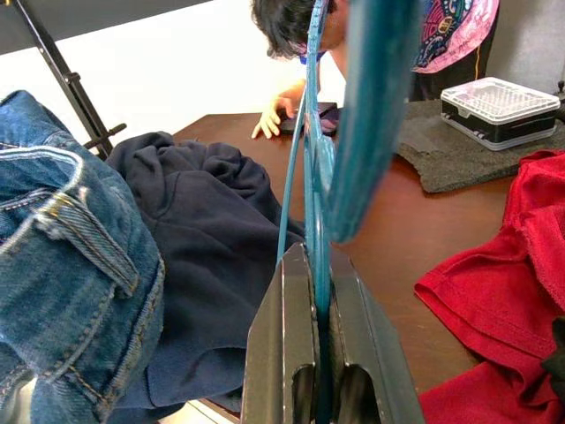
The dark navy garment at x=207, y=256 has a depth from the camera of 9.5 inches.
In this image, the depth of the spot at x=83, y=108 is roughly 39.7 inches.
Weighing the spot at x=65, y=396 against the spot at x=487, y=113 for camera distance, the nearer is the spot at x=65, y=396.
